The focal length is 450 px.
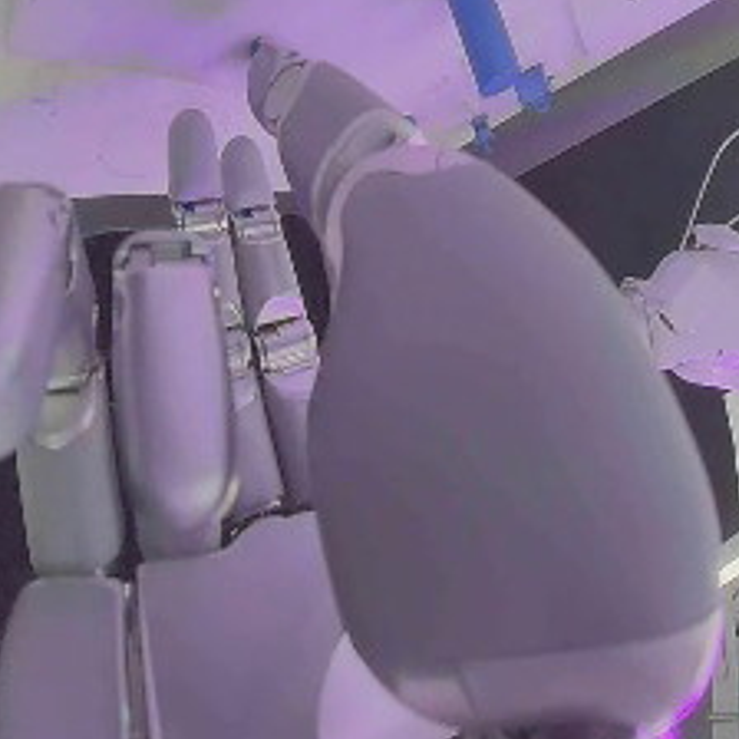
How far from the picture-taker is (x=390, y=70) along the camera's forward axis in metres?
0.201

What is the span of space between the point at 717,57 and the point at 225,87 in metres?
0.670

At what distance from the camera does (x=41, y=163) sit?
166 millimetres

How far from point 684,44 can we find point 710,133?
1.095 feet

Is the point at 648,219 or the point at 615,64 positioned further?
the point at 648,219

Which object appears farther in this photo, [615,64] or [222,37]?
[615,64]

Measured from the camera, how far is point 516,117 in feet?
1.313

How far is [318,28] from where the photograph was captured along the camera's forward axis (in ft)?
0.487

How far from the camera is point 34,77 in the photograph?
11.7 cm

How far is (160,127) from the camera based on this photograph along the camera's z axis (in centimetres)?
18.2

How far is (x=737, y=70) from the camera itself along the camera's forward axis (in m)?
0.522

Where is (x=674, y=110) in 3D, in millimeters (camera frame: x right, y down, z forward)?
(516, -318, 591)

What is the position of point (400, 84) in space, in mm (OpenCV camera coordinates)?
(17, -122, 221)

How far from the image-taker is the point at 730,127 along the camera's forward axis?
0.557 metres

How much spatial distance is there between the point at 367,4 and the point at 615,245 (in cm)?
71.6

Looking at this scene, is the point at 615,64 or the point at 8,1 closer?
the point at 8,1

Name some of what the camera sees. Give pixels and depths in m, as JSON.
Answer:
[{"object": "blue peg", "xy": [476, 24], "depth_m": 0.125}]

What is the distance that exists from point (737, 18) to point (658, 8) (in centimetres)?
22.9
